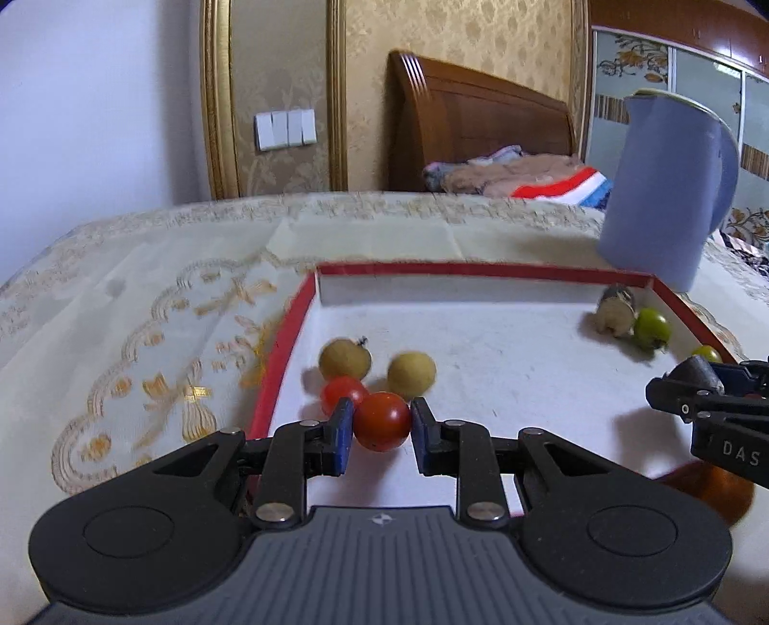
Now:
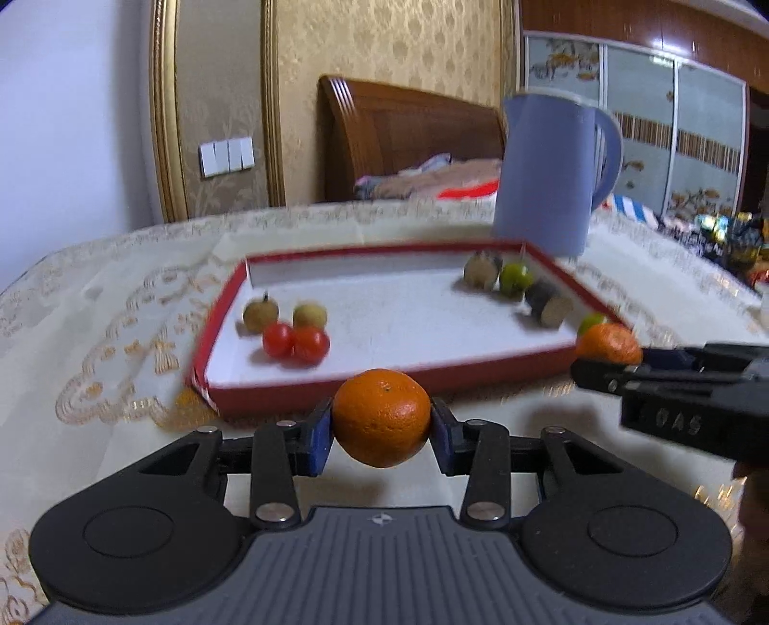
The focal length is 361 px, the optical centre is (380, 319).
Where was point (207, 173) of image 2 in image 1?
[262, 146]
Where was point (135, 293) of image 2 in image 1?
[165, 294]
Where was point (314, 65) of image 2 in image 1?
[384, 38]
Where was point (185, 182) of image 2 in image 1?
[237, 154]
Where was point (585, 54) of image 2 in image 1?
[653, 54]
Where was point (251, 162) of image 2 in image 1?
[313, 137]
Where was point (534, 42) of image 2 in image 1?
[603, 37]
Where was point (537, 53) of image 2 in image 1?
[605, 49]
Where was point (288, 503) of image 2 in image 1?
on the gripper
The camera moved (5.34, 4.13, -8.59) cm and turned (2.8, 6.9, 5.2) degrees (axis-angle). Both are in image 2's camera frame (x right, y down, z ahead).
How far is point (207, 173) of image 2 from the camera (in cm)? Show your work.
Same point in image 1: (262, 146)
Lens distortion: too large to triangulate
Depth by eye ≈ 83.9 cm
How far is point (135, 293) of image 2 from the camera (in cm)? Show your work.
Same point in image 1: (165, 294)
Lens distortion: too large to triangulate
Depth by eye ≈ 35.5 cm
